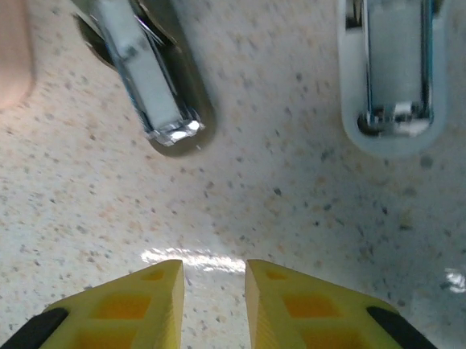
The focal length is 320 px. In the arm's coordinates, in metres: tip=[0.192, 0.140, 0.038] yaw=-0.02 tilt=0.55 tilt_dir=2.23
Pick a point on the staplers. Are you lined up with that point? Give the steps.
Staplers: pixel (153, 92)
Going straight down, the gripper lands at: (241, 247)
Gap right in the image ≈ -0.024 m
Gap up in the image ≈ 0.058 m
Image right, in the arm's axes = (cos(yaw), sin(yaw)) = (cos(-0.02), sin(-0.02)) = (1.000, -0.020)
Image up, in the arm's axes = (-sin(yaw), cos(yaw)) = (0.020, 1.000)
Move = gap right · image right + gap up · image up = -0.024 · (1.000, -0.020) + 0.058 · (0.020, 1.000) = (-0.023, 0.058) m
Target = tip + move = (0.192, 0.140) + (-0.023, 0.058) = (0.169, 0.198) m
Distance to move = √((-0.023)² + 0.058²) = 0.062 m
Lined up (within 0.02 m)? 0.062 ≥ 0.02, so no
